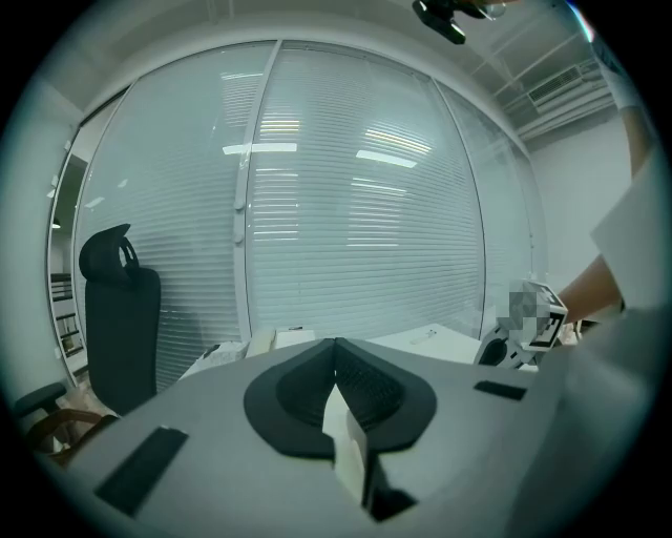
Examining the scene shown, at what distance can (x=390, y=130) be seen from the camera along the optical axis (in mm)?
550

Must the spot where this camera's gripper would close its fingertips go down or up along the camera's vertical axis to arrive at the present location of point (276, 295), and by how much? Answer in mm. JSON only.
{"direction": "down", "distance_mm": 33}

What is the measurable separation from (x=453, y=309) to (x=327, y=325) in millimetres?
582

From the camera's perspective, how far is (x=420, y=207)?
1.880 ft

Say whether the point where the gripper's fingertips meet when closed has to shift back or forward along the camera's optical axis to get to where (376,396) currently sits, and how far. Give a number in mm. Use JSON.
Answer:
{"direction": "back", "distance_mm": 44}

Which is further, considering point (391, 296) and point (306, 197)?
point (391, 296)

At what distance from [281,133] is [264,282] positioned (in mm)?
518

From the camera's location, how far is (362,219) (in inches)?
20.25

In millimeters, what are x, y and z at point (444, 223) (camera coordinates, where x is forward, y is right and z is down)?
(606, 479, -192)

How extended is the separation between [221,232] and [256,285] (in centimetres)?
19.5

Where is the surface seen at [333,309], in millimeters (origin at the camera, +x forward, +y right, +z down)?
(489, -8, 135)

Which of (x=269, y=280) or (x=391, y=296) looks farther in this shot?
(x=391, y=296)

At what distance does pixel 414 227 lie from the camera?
22.19 inches

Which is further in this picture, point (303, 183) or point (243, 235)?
point (303, 183)

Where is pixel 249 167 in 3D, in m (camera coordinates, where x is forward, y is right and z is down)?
(0.425, -0.279, -0.321)

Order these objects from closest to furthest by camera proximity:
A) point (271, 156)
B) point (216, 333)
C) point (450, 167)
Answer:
point (216, 333) < point (271, 156) < point (450, 167)

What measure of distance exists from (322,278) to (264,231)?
0.748 ft

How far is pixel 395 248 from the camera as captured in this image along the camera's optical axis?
54.2 centimetres

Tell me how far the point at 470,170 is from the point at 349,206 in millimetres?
864

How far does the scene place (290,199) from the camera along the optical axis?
459 millimetres

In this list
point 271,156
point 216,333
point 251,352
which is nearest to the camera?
point 251,352

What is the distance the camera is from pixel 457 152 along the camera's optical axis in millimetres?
660

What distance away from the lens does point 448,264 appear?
1.998ft

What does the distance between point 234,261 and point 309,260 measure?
22.1cm

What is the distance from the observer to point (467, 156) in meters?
0.679

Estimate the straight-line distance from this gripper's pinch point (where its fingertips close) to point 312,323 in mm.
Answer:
392

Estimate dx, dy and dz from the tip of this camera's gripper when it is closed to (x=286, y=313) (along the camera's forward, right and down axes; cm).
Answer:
(34.6, -15.8, 8.8)
